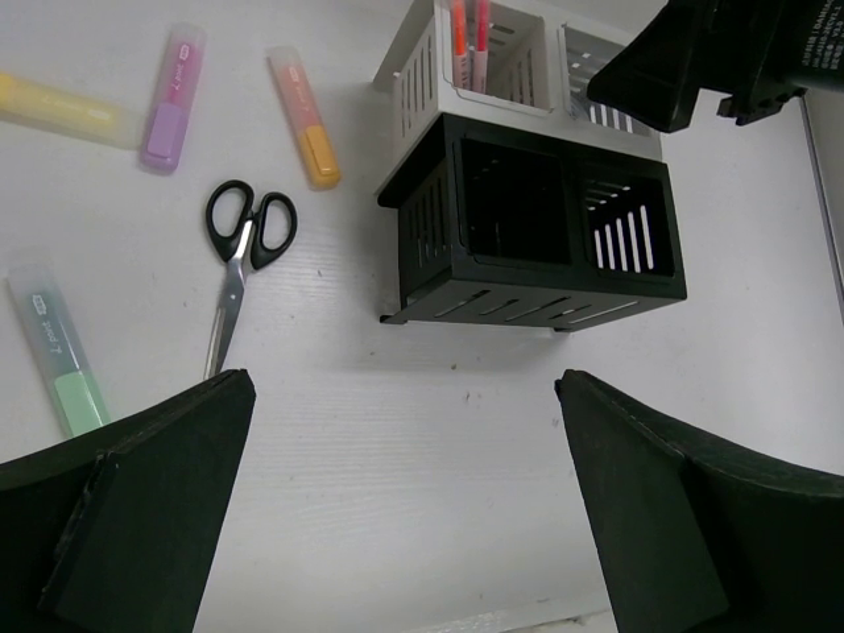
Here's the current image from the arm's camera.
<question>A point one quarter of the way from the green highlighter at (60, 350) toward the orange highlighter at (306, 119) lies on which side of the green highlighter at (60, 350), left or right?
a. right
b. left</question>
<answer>a.</answer>
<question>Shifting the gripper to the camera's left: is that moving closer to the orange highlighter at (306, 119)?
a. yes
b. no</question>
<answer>a.</answer>
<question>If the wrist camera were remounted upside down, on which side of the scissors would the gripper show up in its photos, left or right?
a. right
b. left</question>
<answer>b.</answer>
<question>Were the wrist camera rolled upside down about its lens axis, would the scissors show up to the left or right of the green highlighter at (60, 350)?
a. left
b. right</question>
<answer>a.</answer>
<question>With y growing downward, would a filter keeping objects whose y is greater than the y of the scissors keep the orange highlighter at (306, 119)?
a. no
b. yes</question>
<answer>a.</answer>
